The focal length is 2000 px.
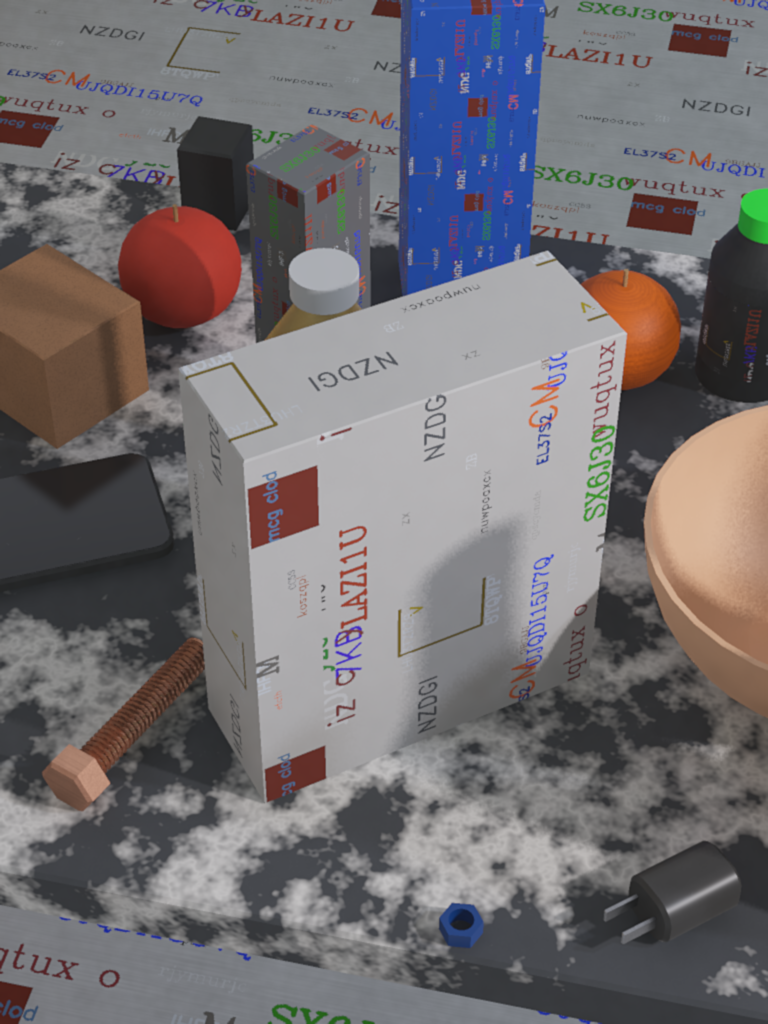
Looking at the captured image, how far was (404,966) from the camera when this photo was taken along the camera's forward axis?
84.0 centimetres

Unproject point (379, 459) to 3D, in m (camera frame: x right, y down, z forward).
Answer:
(-0.002, -0.020, 0.774)

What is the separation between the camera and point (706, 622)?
94.4 cm

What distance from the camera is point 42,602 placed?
97.1cm

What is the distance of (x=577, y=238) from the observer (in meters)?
2.196

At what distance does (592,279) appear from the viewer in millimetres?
1066

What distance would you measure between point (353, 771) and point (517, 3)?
383 millimetres

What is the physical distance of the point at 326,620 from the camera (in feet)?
2.696

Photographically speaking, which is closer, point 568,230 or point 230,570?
point 230,570

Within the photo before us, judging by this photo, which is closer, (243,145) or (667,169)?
(243,145)

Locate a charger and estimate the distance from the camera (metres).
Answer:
[680, 893], 0.819 metres

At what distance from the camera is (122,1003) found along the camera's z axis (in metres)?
1.503

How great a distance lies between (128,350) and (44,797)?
0.270 metres

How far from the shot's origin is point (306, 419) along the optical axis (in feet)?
2.485

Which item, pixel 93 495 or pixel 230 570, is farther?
pixel 93 495

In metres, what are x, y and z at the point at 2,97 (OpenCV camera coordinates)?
(-0.457, -0.496, 2.396)

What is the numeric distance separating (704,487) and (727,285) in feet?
0.430

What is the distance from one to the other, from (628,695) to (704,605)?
60mm
